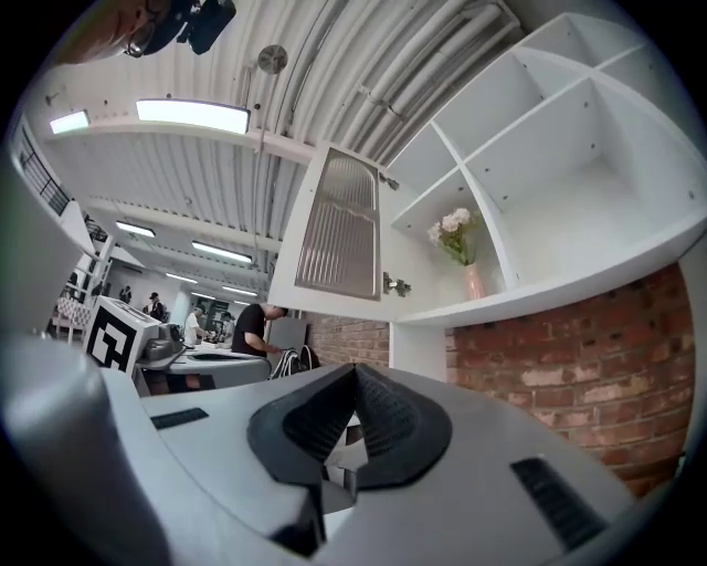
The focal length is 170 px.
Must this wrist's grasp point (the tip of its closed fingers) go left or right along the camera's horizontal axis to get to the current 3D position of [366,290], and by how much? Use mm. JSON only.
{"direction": "right", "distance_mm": 35}

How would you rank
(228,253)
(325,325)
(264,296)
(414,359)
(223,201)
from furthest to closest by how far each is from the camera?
(264,296) > (228,253) > (223,201) > (325,325) > (414,359)

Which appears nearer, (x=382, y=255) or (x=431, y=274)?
(x=382, y=255)

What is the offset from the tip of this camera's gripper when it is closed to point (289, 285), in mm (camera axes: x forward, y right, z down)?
(220, -124, -42)

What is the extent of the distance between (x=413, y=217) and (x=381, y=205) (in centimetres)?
12.3

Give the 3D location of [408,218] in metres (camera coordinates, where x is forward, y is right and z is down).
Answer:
(0.504, 0.172, -0.198)

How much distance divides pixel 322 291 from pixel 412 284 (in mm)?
280

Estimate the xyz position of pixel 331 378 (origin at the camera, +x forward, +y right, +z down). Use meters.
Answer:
(0.086, -0.013, 0.056)

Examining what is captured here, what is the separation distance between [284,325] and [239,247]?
226.1 centimetres

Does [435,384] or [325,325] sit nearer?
[435,384]

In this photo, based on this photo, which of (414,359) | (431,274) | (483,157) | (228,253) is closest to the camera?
(483,157)

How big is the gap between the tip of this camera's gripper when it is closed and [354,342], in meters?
1.14

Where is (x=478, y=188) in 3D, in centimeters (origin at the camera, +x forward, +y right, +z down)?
(28.0, 26.4, -19.5)

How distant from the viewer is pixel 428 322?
39.1 centimetres

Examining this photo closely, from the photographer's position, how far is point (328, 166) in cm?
49.8

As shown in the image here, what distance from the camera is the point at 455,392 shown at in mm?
62

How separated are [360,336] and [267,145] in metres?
1.82

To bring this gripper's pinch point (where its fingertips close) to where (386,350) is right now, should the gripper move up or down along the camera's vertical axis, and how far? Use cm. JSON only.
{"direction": "down", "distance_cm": 33.0}

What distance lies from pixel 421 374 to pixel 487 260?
1.276 feet

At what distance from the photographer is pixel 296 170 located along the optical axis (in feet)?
5.48

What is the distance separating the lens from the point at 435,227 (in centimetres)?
43.7

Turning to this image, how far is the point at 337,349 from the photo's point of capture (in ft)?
4.61

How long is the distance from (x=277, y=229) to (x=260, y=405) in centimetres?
314.0

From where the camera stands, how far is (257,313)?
4.569 ft

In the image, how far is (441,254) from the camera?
0.59m

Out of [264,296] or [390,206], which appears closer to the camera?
[390,206]

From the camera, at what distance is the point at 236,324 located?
4.176 feet
